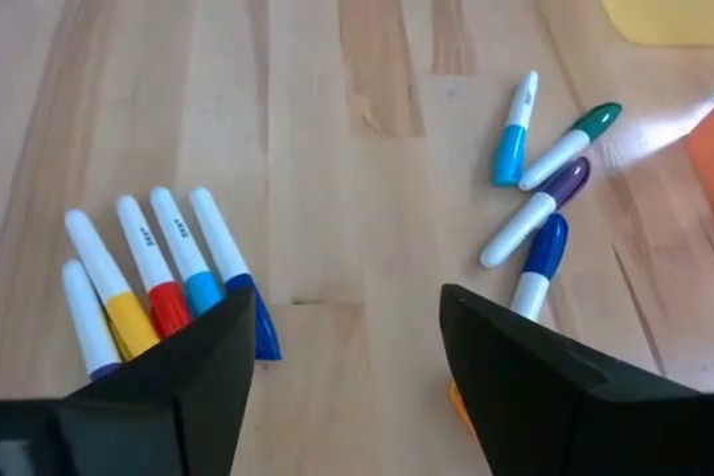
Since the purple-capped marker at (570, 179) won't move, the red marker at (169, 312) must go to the right in the image to meet it.
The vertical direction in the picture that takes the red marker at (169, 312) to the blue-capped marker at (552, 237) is up.
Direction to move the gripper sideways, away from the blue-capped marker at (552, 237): left.
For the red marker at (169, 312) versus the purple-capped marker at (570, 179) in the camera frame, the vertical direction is down.
